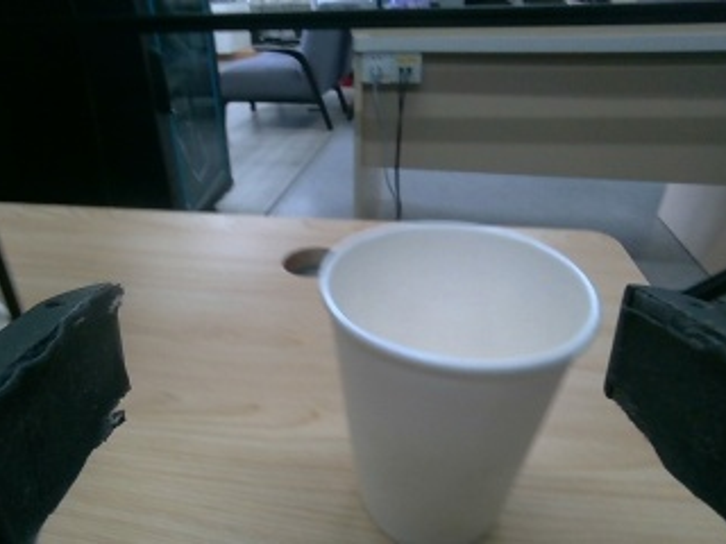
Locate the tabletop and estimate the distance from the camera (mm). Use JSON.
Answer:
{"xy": [305, 259], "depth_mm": 405}

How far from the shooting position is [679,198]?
1967mm

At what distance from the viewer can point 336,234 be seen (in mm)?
446

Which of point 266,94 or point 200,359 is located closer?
point 200,359

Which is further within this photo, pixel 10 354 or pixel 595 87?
pixel 595 87

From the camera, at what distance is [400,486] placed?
0.18 metres

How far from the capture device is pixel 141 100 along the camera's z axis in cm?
140.9

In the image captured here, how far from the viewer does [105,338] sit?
74 mm

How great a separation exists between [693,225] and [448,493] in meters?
2.06

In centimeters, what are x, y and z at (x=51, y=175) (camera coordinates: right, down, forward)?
(-94.4, -29.2, 141.2)

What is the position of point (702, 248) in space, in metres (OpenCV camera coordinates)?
(1.170, -0.082, 1.801)

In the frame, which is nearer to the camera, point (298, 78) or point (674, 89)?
point (674, 89)

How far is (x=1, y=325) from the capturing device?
0.662 ft

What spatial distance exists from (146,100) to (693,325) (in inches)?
62.68

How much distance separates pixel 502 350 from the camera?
202 mm

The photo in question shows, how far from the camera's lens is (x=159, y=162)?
4.938 feet

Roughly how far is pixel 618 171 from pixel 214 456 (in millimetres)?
1575

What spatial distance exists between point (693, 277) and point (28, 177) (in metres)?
2.13
